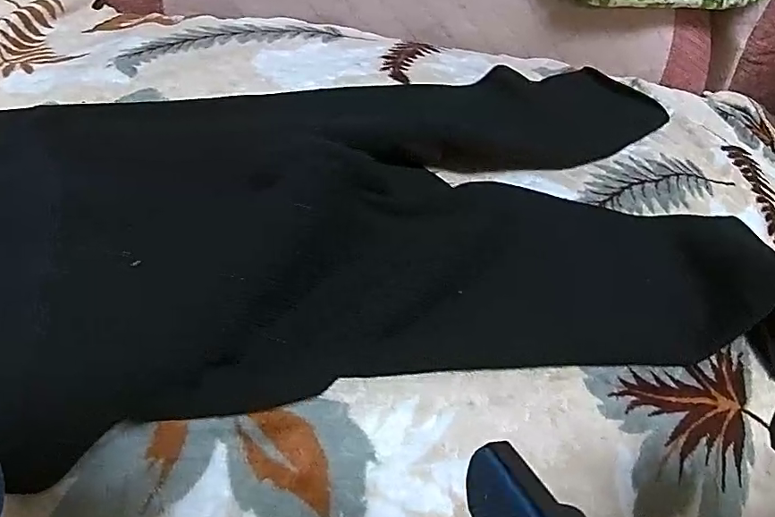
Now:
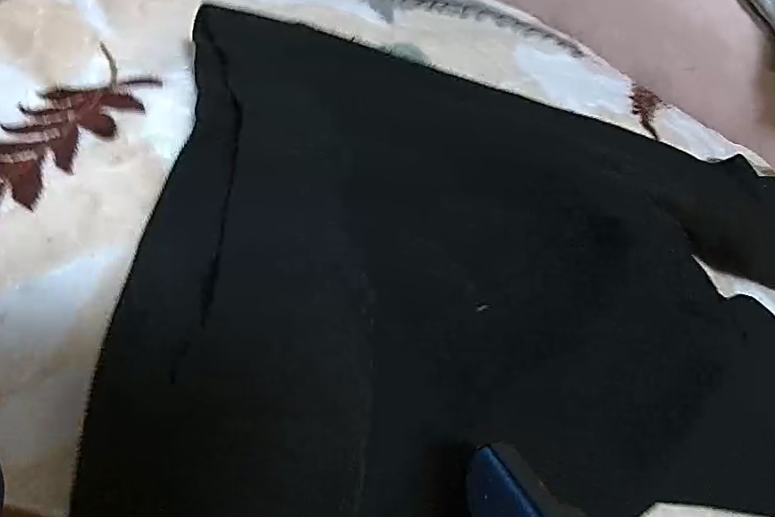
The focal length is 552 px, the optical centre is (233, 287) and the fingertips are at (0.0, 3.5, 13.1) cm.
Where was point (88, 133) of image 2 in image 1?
out of view
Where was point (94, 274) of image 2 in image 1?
out of view
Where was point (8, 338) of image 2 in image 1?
out of view
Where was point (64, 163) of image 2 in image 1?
out of view
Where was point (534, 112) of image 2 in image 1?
[247, 106]
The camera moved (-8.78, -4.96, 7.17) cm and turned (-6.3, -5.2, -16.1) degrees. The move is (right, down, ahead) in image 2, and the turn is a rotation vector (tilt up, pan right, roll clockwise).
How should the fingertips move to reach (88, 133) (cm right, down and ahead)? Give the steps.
Same point in image 1: out of view, so can't triangulate
Estimated depth ≈ 19.1 cm
Right of the camera ≈ -5.3 cm
Down from the camera ≈ -5.6 cm
Offset = (right, down, depth) - fingertips = (-5.3, -5.6, 19.1) - (0.0, 3.5, 13.1) = (-5.3, -9.1, 6.0) cm
If I closed now, would that point be between the fingertips? no
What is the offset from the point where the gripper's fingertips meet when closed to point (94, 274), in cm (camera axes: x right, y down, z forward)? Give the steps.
Same point in image 1: out of view, so can't triangulate
Estimated depth ≈ 16.3 cm
Right of the camera = (x - centre x) × depth / focal length = (94 - 233) × 16.3 / 552 = -4.1 cm
Down from the camera = (y - centre y) × depth / focal length = (274 - 287) × 16.3 / 552 = -0.4 cm
Offset = (right, down, depth) - fingertips = (-4.1, -0.4, 16.3) - (0.0, 3.5, 13.1) = (-4.1, -3.9, 3.2) cm
If I closed now, would that point be between the fingertips? no
